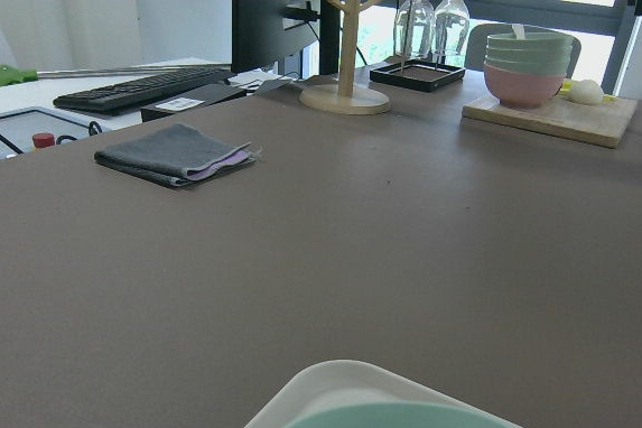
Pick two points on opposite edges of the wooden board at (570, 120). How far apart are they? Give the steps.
Actual size ~ 25.4 cm
Edges: (466, 117), (627, 123)
Size in the image = sqrt((627 - 466)**2 + (123 - 117)**2) = 161 px
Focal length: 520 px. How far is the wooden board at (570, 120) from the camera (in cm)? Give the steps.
Depth = focal length * actual size / size in the image = 520 * 25.4 / 161 = 82.0 cm
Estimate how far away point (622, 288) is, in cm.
41.0
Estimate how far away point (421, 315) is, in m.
0.357
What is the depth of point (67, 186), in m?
0.487
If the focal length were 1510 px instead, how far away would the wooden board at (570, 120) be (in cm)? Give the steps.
Depth = focal length * actual size / size in the image = 1510 * 25.4 / 161 = 238.2 cm
